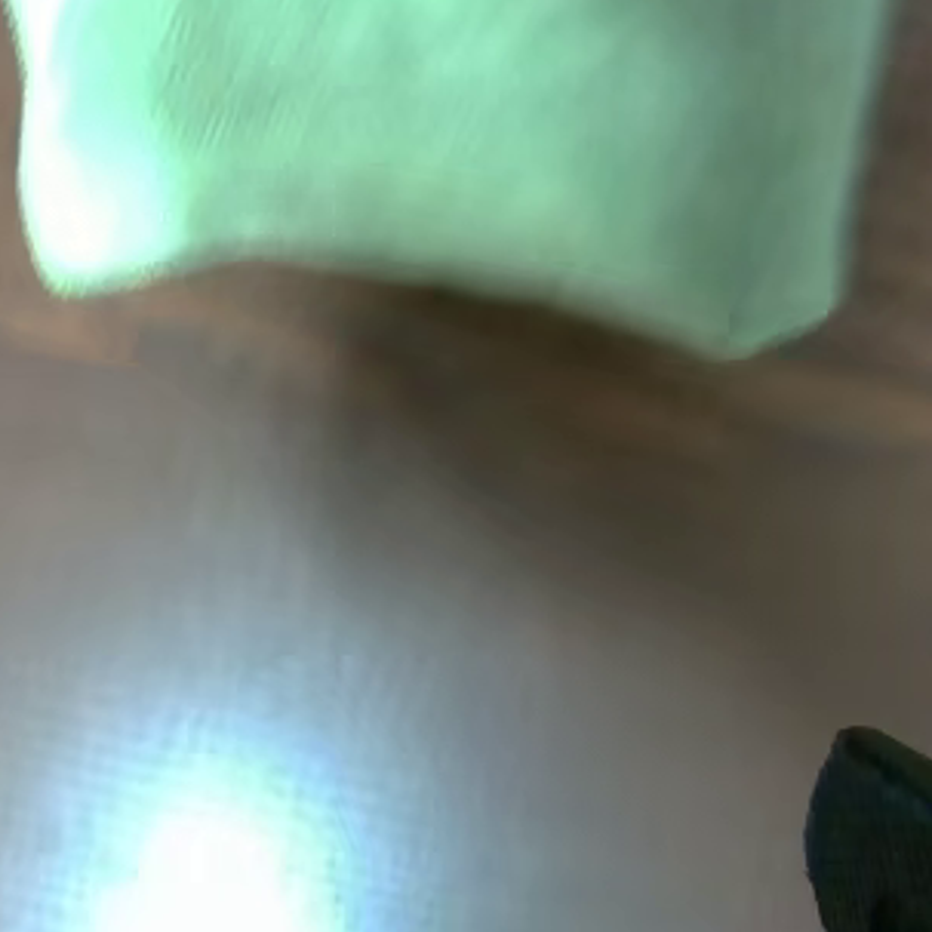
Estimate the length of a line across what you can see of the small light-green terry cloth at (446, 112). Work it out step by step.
Real span ≈ 16.6 cm
Opposite edges: (26, 112), (865, 112)
Span in pixels = 865 - 26 = 839 px
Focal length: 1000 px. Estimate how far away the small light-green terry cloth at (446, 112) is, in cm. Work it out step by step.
Distance = focal length * real span / span in pixels = 1000 * 16.6 / 839 = 19.8 cm
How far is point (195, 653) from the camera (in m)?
0.21
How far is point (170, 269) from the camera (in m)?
0.22
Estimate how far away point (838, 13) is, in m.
0.20
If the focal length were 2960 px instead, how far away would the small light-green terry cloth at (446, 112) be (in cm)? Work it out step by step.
Distance = focal length * real span / span in pixels = 2960 * 16.6 / 839 = 58.6 cm
